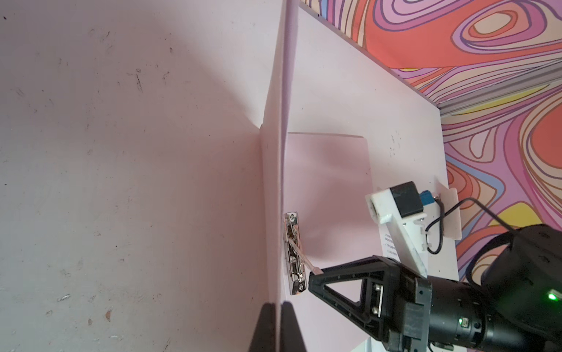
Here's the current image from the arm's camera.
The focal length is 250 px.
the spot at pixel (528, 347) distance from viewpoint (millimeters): 225
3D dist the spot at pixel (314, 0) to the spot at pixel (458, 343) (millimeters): 504
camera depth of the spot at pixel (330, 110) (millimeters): 427
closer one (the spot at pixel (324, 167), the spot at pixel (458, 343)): spot at pixel (458, 343)
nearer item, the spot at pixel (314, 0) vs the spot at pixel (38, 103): spot at pixel (38, 103)
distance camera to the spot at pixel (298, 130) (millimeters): 368
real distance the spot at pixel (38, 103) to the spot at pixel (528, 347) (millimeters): 458
